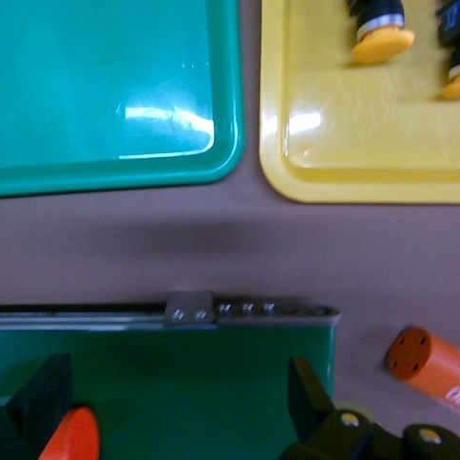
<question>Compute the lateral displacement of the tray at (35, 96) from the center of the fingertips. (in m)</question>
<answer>left: 0.119 meters</answer>
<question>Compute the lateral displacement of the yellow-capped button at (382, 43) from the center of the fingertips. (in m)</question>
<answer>right: 0.130 meters</answer>
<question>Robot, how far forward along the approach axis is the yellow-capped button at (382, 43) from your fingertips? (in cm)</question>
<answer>10.4 centimeters</answer>
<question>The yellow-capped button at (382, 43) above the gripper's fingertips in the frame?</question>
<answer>yes</answer>
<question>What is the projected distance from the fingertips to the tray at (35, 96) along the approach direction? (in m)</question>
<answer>0.138 meters</answer>
